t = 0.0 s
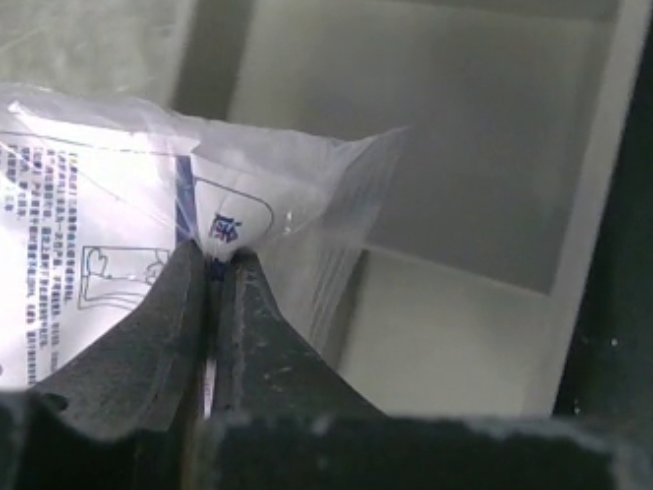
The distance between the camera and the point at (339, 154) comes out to 5.9 inches.
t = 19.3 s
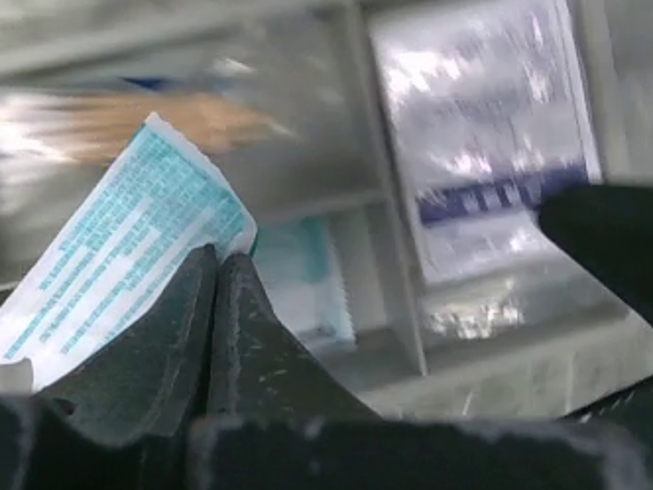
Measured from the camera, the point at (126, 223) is 5.8 inches away.
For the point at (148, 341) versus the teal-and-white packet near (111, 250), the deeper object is the teal-and-white packet near (111, 250).
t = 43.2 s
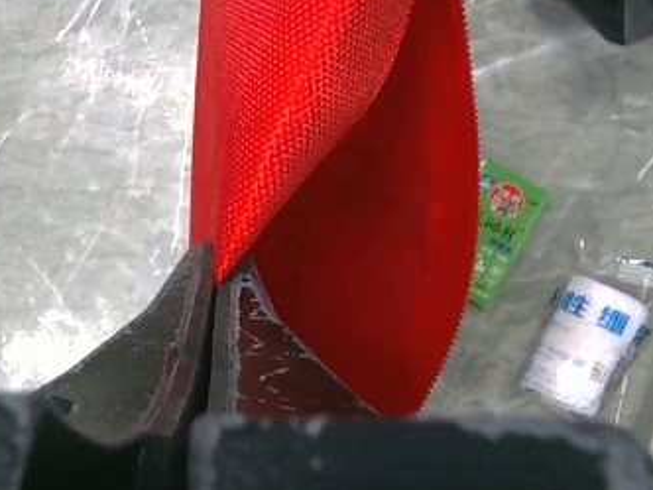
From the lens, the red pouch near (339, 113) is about 5.0 inches away.
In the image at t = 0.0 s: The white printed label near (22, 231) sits 5.6 inches from the camera.
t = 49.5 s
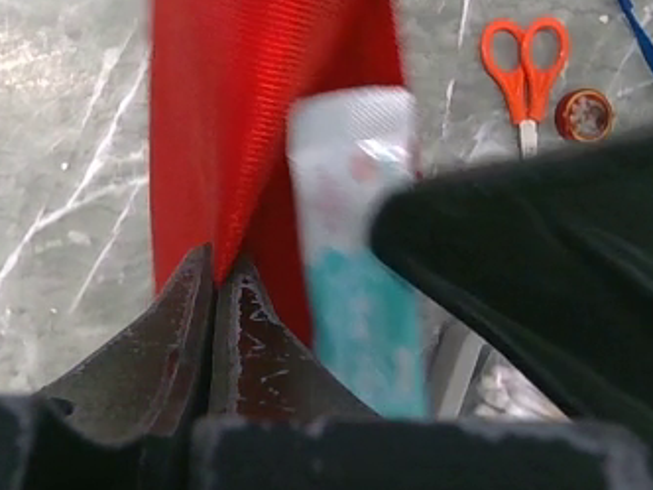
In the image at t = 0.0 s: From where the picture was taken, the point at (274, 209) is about 5.7 inches away.
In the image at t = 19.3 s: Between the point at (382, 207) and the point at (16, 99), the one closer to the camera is the point at (16, 99).
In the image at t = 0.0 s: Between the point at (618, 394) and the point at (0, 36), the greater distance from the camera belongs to the point at (0, 36).
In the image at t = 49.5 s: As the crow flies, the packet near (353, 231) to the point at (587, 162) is 1.7 inches.
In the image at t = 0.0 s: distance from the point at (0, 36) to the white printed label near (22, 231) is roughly 9.2 inches
